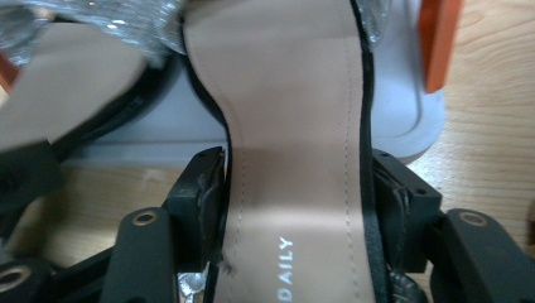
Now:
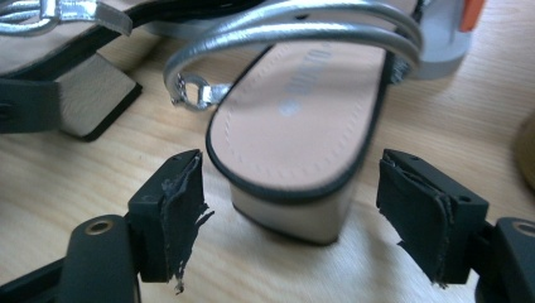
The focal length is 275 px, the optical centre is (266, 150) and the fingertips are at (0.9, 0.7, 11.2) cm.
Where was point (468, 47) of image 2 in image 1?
[443, 119]
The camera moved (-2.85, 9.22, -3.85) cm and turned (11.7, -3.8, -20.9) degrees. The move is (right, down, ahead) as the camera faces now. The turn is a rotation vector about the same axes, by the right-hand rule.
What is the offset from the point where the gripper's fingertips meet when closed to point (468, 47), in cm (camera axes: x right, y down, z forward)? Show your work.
Match in image 1: (443, 119)
Lens distortion: small
With the camera's turn undone = (443, 119) rotated by (-11.7, 3.8, 20.9) degrees = (463, 247)
Shift in y = 247 − 47 = 200 px
Pixels from centre = 247 − 150 = 97 px
Depth = (focal length × move down − pixels from centre × move ahead) / shift = (275 × 9.22 − 97 × (-3.85)) / 200 = (2535.5 − (-373.45)) / 200 = 2908.95 / 200 = 14.5 cm
Right of the camera ≈ 10.7 cm
Down from the camera ≈ -5.6 cm
From the fingertips = (right, down, depth) − fingertips = (10.7, -5.6, 14.5) − (0.9, 0.7, 11.2) = (9.8, -6.3, 3.3) cm
Is that point where the fingertips would close? no
